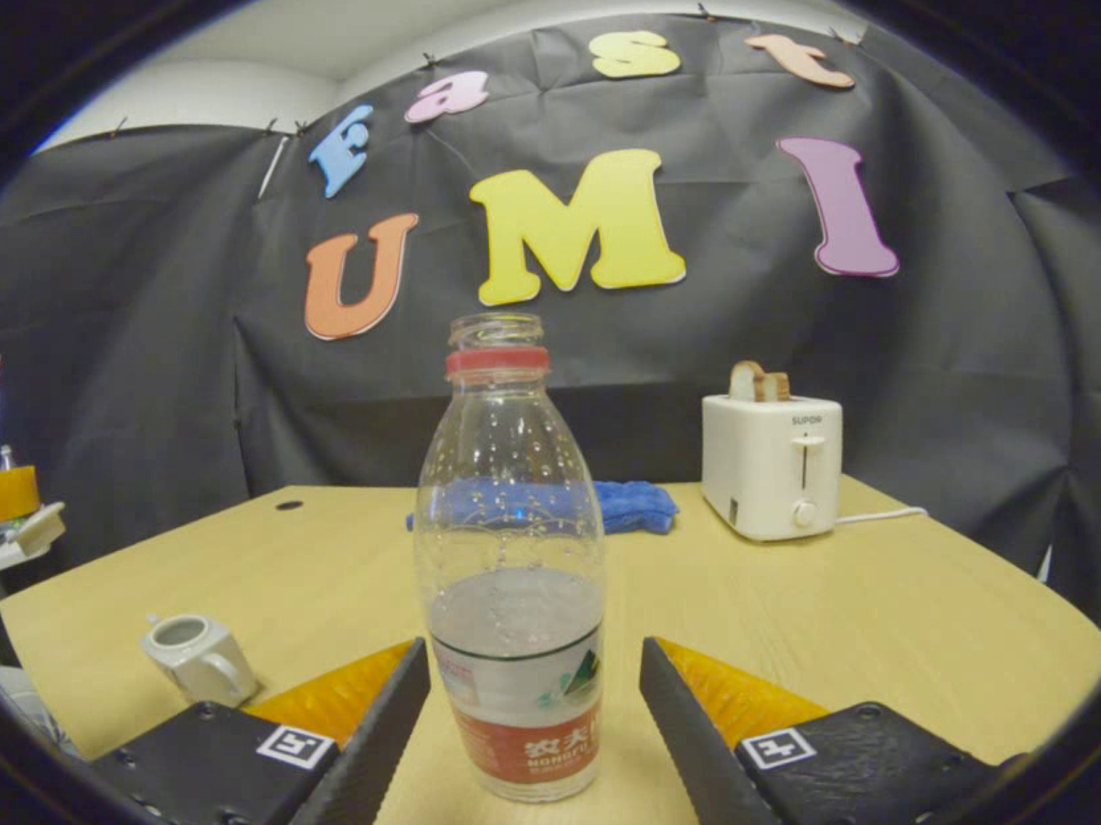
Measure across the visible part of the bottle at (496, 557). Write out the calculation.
True size ≈ 5.5 cm
Endpoints: (415, 557), (603, 557)
Apparent size = 603 - 415 = 188 px
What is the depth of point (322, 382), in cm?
79.3
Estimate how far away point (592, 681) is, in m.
0.121
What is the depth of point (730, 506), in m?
0.439
